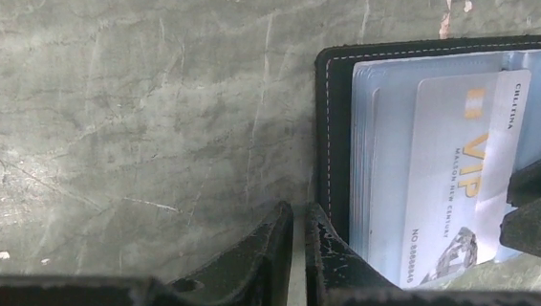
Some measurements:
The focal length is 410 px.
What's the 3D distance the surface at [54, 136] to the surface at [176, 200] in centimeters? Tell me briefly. roughly 4.0 cm
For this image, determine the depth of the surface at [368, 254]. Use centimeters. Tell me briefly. Its depth is about 14.9 cm.
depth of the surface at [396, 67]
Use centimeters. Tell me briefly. Somewhere near 13.3 cm.
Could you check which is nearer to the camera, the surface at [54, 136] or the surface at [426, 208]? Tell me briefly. Should be the surface at [54, 136].
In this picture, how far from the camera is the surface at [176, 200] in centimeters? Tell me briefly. About 14.1 cm from the camera.
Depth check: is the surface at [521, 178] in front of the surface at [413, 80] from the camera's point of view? no
